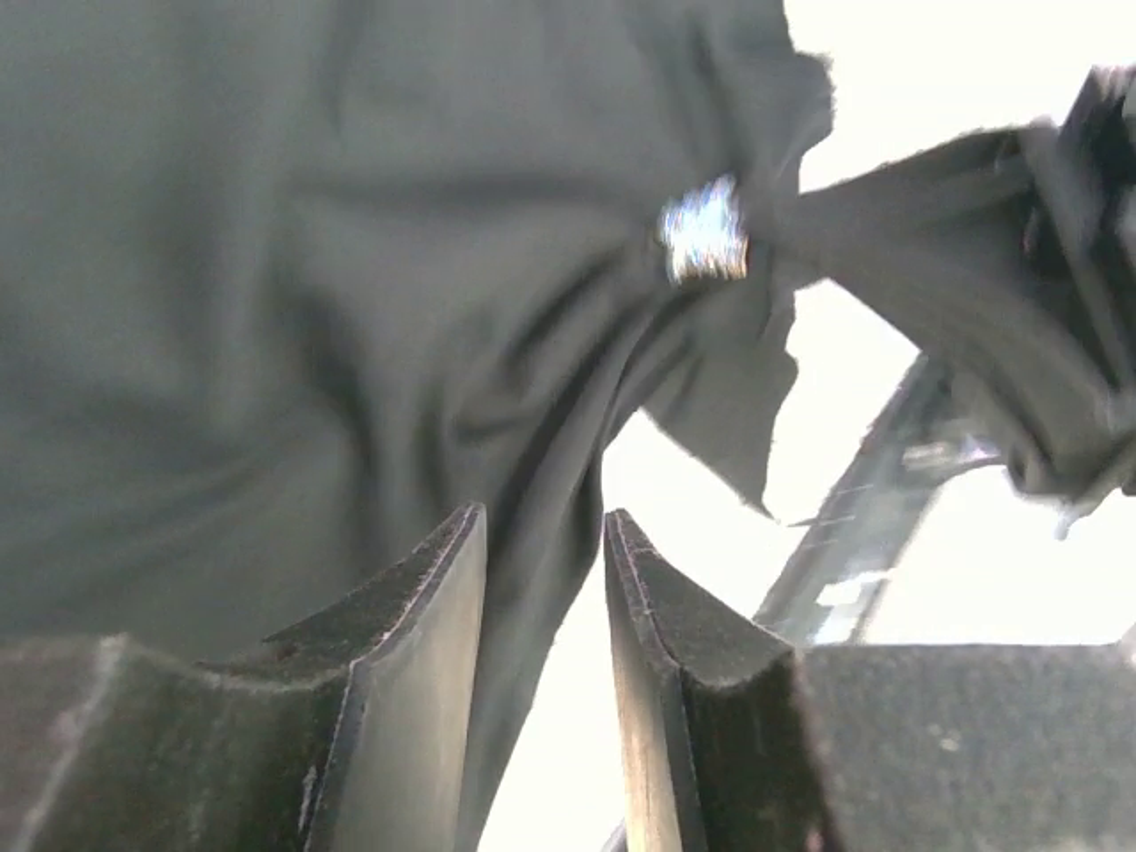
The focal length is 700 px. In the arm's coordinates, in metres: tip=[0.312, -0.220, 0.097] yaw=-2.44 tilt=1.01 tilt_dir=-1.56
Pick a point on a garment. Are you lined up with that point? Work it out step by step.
Garment: pixel (338, 291)
Spot straight below the gripper: (360, 467)
Offset right in the picture ≈ -0.004 m
Offset up in the picture ≈ 0.051 m
Picture right, in the arm's axes = (cos(yaw), sin(yaw)) = (cos(-2.44), sin(-2.44)) = (-0.764, -0.645)
Picture up, in the arm's axes = (-sin(yaw), cos(yaw)) = (0.645, -0.764)
Move = offset right * picture right + offset up * picture up = -0.004 * (-0.764, -0.645) + 0.051 * (0.645, -0.764) = (0.036, -0.036) m
Target = tip + move = (0.312, -0.220) + (0.036, -0.036) = (0.348, -0.256) m
Distance to move = sqrt(0.036^2 + (-0.036)^2) = 0.051 m
Lined up (within 0.02 m)? 0.051 >= 0.02, so no
